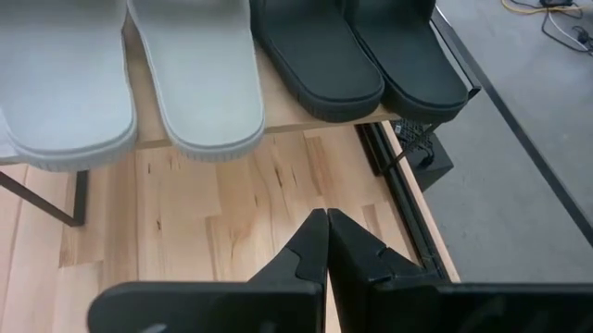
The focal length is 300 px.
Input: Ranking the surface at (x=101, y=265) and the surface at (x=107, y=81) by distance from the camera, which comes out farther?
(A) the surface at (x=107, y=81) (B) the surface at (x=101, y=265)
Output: (B)
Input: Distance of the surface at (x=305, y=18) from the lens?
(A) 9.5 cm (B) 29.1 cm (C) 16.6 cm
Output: (B)
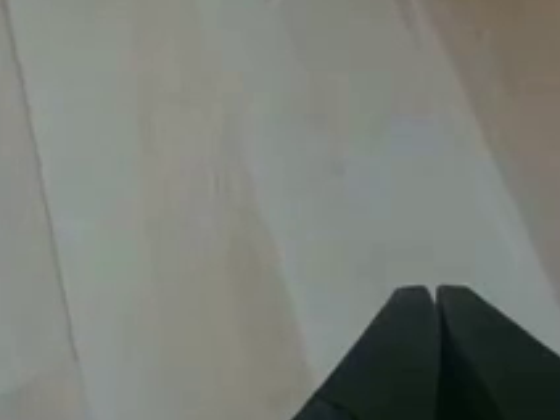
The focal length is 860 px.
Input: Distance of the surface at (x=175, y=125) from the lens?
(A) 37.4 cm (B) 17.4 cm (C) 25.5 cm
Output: (B)
